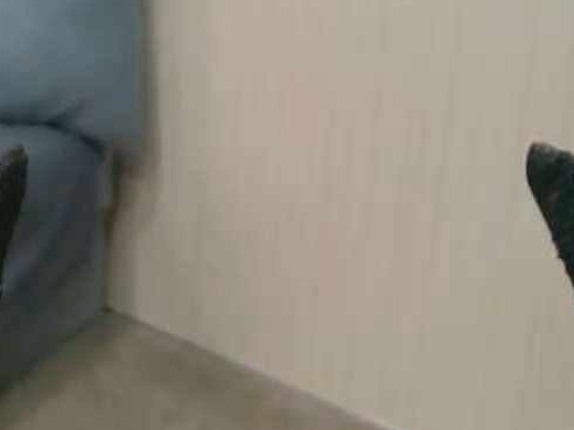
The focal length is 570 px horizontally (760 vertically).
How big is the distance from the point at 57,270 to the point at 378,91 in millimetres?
524

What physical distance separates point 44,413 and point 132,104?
0.378m

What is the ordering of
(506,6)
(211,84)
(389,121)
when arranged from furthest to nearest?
1. (211,84)
2. (389,121)
3. (506,6)

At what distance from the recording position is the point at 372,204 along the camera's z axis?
83.3 centimetres

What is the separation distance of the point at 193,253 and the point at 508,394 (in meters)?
0.505

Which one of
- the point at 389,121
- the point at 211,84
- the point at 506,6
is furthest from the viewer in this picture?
the point at 211,84

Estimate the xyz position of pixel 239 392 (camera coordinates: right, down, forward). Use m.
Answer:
(-0.079, 0.213, 0.935)

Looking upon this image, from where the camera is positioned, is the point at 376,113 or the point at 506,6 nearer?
the point at 506,6

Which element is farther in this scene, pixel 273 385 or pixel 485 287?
pixel 273 385

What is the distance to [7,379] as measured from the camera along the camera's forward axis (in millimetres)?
841

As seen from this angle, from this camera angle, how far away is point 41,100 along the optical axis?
0.856 m

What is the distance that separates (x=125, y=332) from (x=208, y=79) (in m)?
0.389

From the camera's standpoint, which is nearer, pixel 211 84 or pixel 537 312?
pixel 537 312

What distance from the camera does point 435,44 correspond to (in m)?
0.753

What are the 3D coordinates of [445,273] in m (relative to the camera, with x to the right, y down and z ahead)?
(0.213, 0.058, 0.811)

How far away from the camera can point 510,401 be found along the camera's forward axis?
81.0 centimetres

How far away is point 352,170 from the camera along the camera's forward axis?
834mm

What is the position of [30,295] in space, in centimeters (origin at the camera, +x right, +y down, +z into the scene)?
(-37.6, 8.9, 80.9)

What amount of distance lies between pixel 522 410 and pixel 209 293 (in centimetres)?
48.8

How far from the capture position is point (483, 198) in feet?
2.525

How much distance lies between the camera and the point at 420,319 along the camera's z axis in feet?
2.753

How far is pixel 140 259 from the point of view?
1.040m

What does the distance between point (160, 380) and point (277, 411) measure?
0.642 ft
